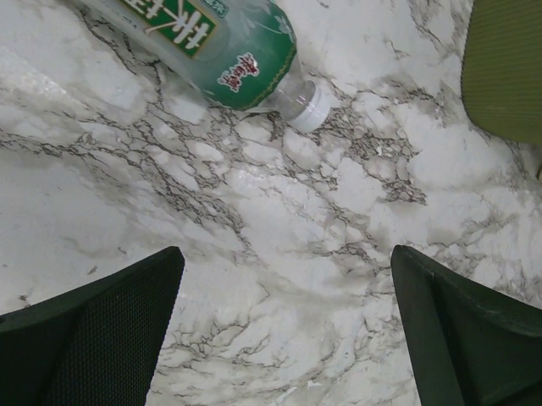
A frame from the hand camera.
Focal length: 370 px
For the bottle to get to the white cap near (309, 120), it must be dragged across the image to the right.
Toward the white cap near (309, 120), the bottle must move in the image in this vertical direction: down.
